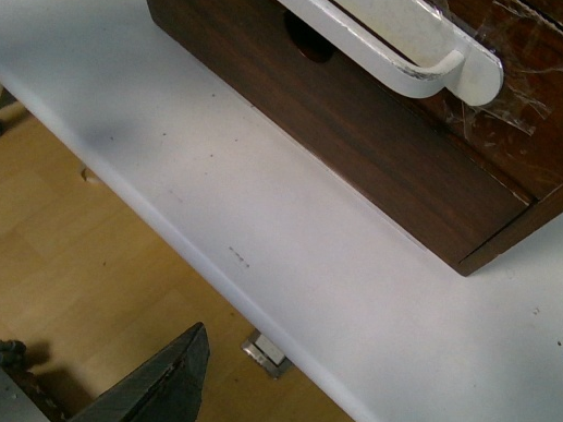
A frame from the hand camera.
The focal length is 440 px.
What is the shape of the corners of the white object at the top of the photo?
The visible corners of the white object are rounded.
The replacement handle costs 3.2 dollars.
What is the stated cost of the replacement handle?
3.2 dollars
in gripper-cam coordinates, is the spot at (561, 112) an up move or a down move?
I'd say up.
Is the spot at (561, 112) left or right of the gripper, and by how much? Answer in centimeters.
Roughly 8.8 centimetres right for the spot at (561, 112).
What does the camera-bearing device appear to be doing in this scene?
Approaching a wooden furnishing
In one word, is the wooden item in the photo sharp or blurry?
Sharp
